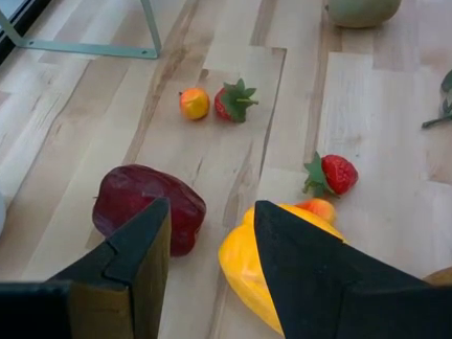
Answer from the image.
**Question:** With a horizontal ruler's zero at the left edge of the photo, which has the larger reading, the yellow fruit at (246, 263) or the maroon fruit at (127, 190)?
**Answer:** the yellow fruit

**Question:** Which side edge of the image does the yellow fruit at (246, 263) fail to be nearer to than the maroon fruit at (127, 190), left or right?
**Answer:** left

